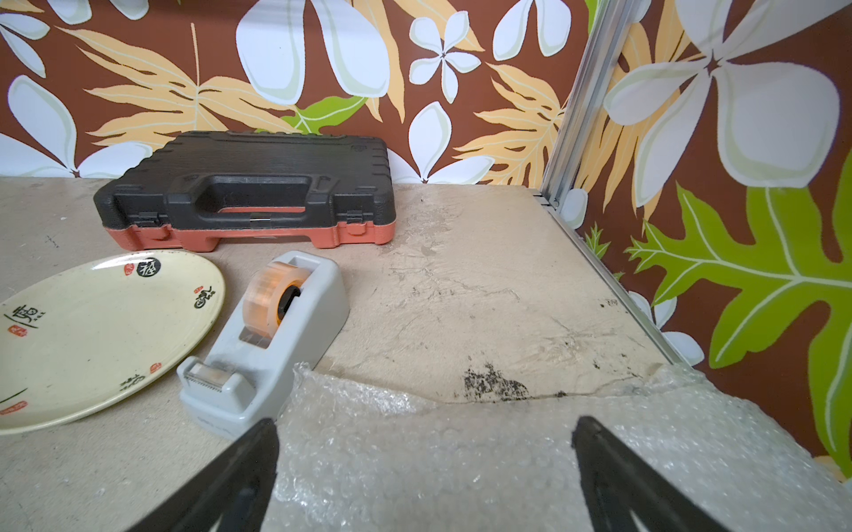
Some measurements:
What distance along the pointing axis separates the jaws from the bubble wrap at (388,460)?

About 4.7 cm.

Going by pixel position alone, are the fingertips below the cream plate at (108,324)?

Yes.

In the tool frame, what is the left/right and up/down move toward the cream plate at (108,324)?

Move 24.6 cm left and 5.3 cm down.

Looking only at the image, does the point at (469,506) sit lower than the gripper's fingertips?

Yes.

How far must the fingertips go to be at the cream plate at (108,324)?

About 28.0 cm from the cream plate at (108,324).

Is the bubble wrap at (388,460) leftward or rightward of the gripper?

For the bubble wrap at (388,460), it's left.

